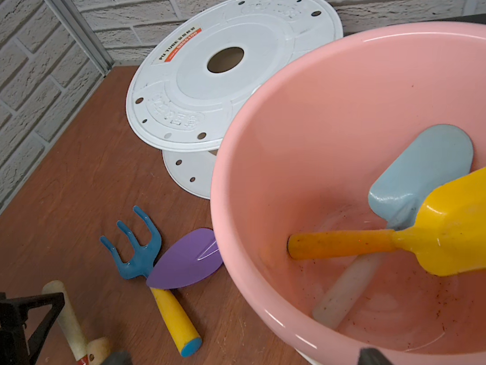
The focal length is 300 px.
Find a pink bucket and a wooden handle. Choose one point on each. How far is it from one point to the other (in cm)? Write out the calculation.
Pink bucket: pixel (375, 69), depth ≈ 23.5 cm
Wooden handle: pixel (324, 245), depth ≈ 26.6 cm
Gap in the image plane ≈ 13.6 cm
Depth gap = 26.6 − 23.5 = 3.1 cm
Straight-line distance = √(gap in the image plane² + depth gap²) = √(13.6² + 3.1²) = 13.9 cm
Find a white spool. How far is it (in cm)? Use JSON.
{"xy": [211, 63], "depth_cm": 42.6}
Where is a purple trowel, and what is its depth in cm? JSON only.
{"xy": [190, 260], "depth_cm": 37.2}
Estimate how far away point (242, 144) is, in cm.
21.6
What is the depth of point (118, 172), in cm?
52.2
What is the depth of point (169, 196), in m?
0.45
